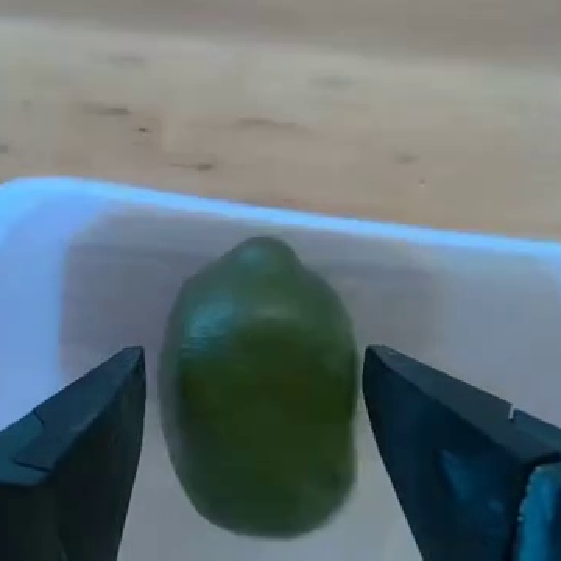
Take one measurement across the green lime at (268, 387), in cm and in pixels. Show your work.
Actual size ≈ 4.3 cm
Opposite edges: (159, 387), (357, 387)
Size in the image = 357 - 159 = 198 px
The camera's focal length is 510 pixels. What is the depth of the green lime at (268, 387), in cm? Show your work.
Depth = focal length * actual size / size in the image = 510 * 4.3 / 198 = 11.1 cm
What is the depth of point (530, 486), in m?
0.06
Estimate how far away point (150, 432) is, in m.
0.16
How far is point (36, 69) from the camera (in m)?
0.13
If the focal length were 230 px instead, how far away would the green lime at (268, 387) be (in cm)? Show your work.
Depth = focal length * actual size / size in the image = 230 * 4.3 / 198 = 5.0 cm
